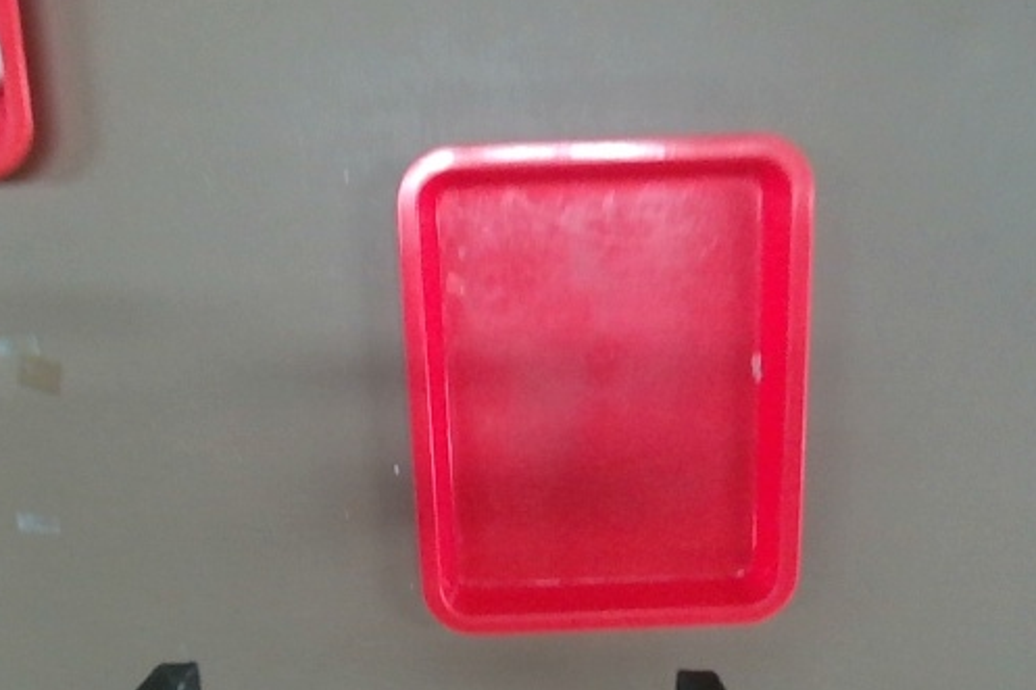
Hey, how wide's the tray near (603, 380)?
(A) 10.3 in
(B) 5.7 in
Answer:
(A)
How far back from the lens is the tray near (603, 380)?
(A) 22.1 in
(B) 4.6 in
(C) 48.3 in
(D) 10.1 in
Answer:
(A)
